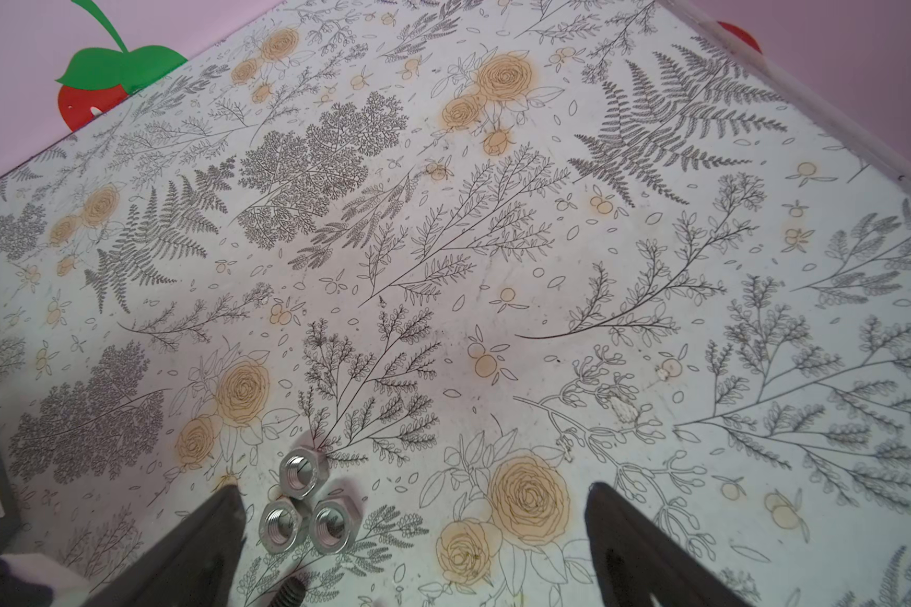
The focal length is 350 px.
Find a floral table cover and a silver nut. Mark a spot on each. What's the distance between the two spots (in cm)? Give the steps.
Floral table cover: at (475, 244), depth ≈ 23.0 cm
Silver nut: at (335, 523), depth ≈ 19.1 cm
Gap in the image plane ≈ 16.9 cm
Depth gap = 23.0 − 19.1 = 3.9 cm
Straight-line distance = √(gap in the image plane² + depth gap²) = √(16.9² + 3.9²) = 17.3 cm
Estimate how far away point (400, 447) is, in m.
0.201
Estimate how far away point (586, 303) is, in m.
0.203
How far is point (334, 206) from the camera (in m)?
0.264
